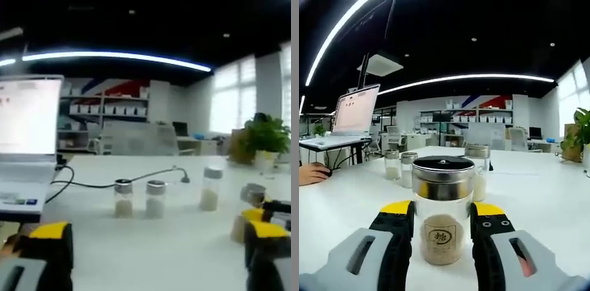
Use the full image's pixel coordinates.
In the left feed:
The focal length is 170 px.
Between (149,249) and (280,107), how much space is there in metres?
2.99

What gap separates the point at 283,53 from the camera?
1845 mm

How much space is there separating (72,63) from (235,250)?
576.9 cm

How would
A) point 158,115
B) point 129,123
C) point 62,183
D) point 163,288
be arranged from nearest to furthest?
point 163,288
point 62,183
point 129,123
point 158,115

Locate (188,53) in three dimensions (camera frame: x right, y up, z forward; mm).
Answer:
(1041, 2368, 3789)

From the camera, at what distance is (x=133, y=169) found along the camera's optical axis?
2.842 feet

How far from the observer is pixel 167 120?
5.30m

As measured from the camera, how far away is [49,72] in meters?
4.46

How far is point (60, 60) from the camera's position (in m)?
4.24

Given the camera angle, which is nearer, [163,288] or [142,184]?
[163,288]

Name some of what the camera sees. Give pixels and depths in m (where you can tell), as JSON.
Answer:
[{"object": "potted plant", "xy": [267, 134], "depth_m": 0.865}, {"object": "open laptop", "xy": [1, 149]}, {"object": "black cable", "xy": [100, 186]}]

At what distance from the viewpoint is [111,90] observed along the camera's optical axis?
5064 mm

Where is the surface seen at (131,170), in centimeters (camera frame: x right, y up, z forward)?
(-7.1, -12.7, 83.8)

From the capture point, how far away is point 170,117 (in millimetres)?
5305

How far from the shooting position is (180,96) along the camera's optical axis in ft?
17.55

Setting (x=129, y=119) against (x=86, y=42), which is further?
(x=129, y=119)

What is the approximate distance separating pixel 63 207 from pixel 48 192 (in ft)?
0.42

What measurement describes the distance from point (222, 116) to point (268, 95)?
1.46m
